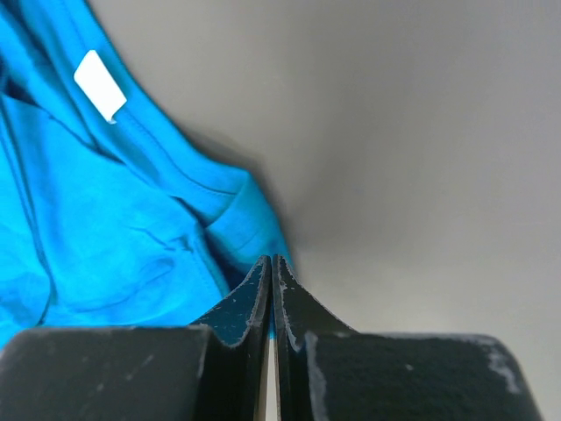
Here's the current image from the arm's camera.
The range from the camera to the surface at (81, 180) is 18.3 cm.
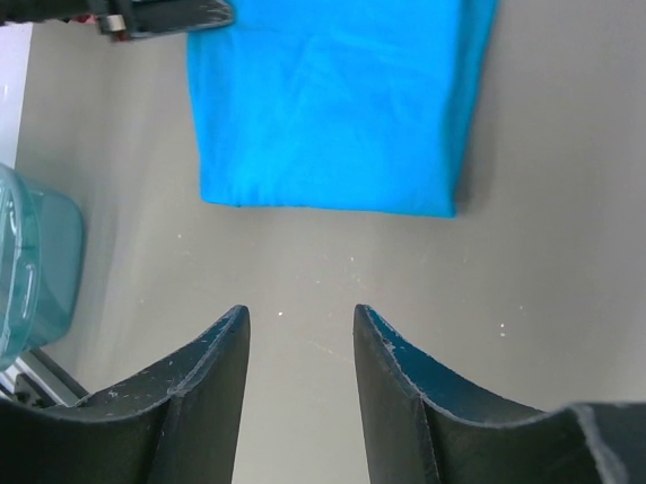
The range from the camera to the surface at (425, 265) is 28.7 cm.
